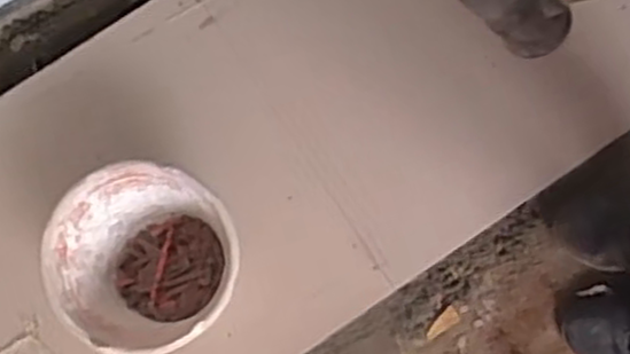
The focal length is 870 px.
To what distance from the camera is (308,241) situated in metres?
1.277

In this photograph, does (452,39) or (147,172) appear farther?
(452,39)

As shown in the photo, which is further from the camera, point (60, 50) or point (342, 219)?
point (60, 50)

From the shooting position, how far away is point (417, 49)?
132.1 cm

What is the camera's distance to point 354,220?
4.178 feet

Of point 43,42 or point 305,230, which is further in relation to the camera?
point 43,42

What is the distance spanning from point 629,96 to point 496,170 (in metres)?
0.228

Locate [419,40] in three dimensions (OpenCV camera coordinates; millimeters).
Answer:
(160, -209, 1323)

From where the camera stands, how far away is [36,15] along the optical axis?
56.19 inches

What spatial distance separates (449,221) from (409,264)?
86 millimetres

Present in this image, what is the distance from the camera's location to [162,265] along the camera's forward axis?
1277 millimetres

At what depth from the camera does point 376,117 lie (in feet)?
4.299

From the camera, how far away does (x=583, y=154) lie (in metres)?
1.247

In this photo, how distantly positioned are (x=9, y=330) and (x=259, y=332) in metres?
0.364

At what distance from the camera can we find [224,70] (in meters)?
1.343

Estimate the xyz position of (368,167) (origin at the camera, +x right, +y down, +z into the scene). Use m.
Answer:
(0.081, -0.014, 1.297)

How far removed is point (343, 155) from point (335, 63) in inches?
5.65

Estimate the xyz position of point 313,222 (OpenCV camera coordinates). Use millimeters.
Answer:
(-1, 67, 1282)

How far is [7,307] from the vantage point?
51.98 inches

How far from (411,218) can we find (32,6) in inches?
26.91

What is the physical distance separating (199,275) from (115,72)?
0.338 metres
